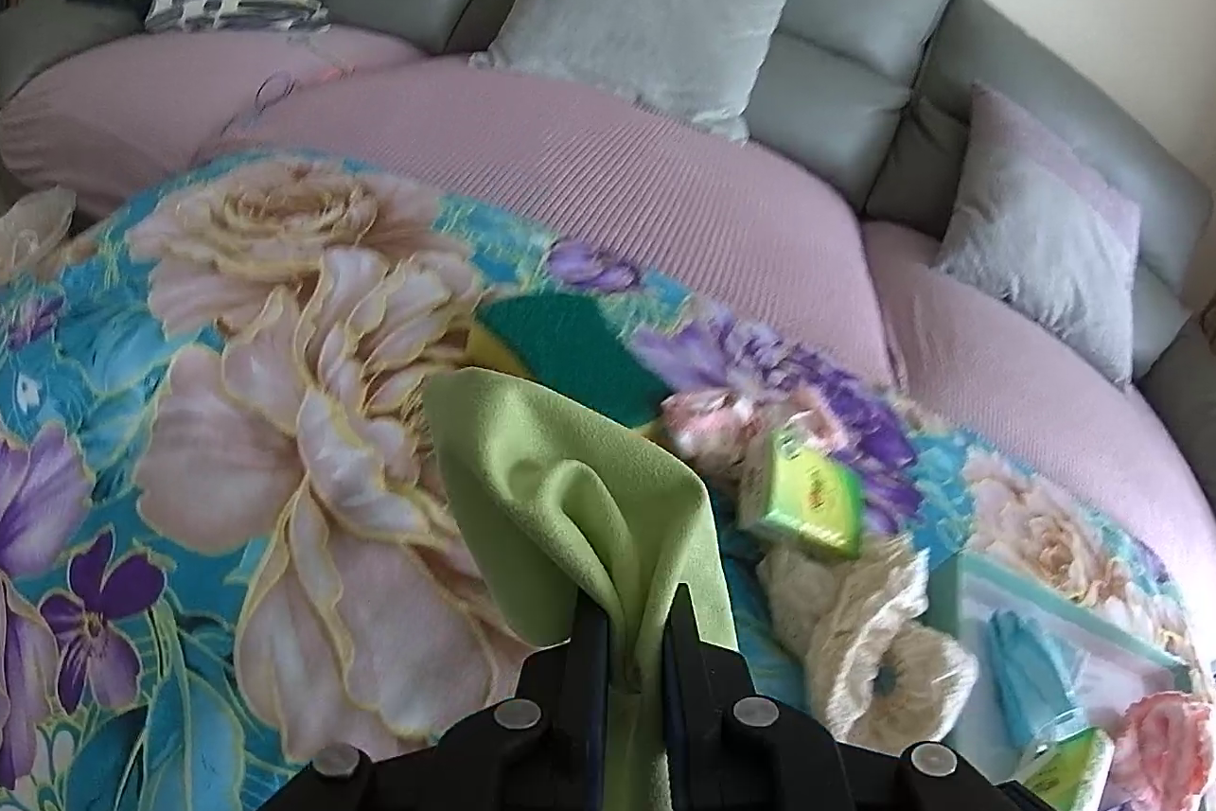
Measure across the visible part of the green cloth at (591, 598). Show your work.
Physical size ~ 4.7 cm
Edges: (519, 635), (716, 536)
Size in the image = sqrt((716 - 519)**2 + (635 - 536)**2) = 220 px
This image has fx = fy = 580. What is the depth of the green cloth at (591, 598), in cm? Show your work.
Distance = focal length * physical size / size in the image = 580 * 4.7 / 220 = 12.4 cm
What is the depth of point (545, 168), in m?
0.477
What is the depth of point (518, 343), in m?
0.266
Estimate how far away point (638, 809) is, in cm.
9.7
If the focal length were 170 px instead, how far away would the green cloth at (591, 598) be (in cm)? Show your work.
Distance = focal length * physical size / size in the image = 170 * 4.7 / 220 = 3.6 cm
